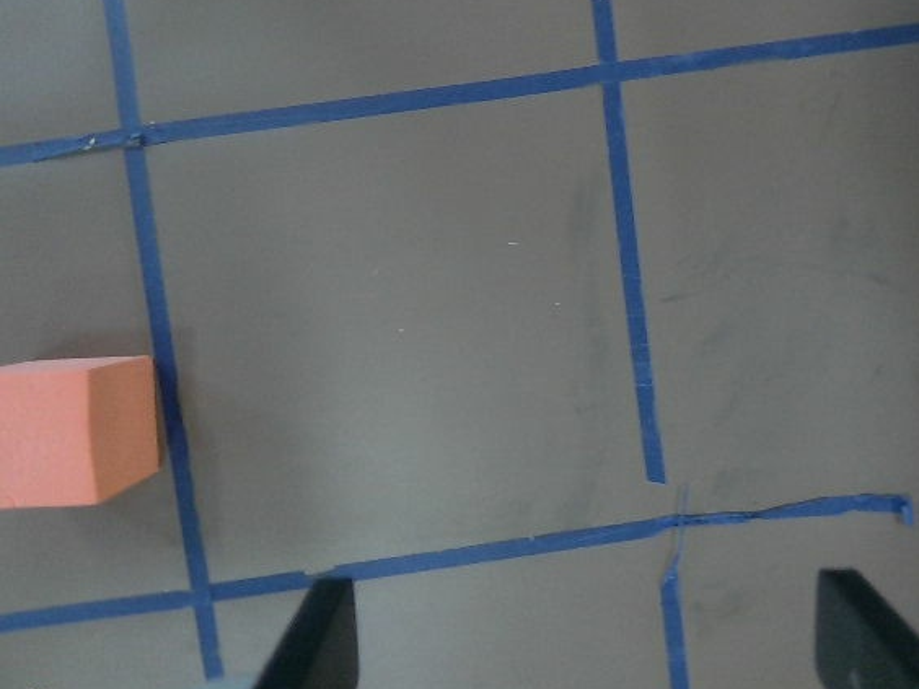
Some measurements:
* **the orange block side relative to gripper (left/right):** Left.
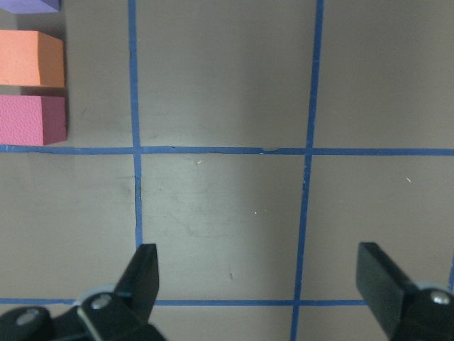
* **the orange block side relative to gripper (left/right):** Left.
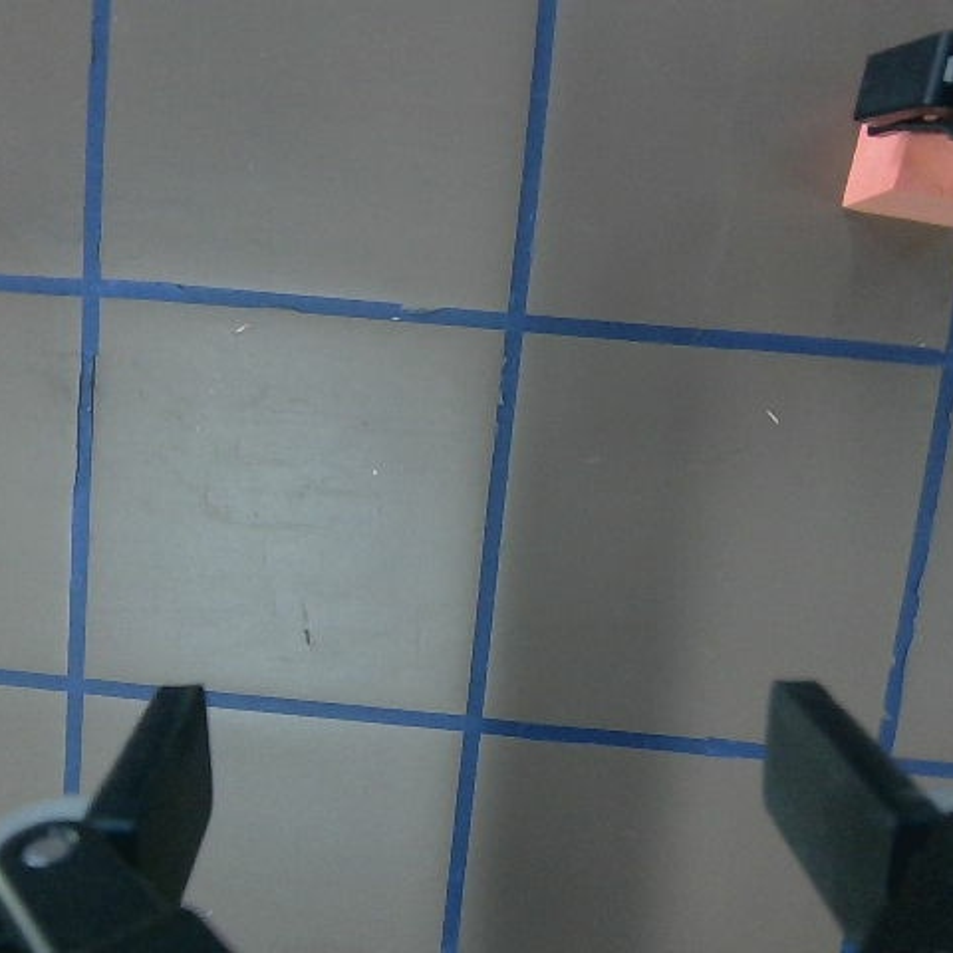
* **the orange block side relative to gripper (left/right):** Right.
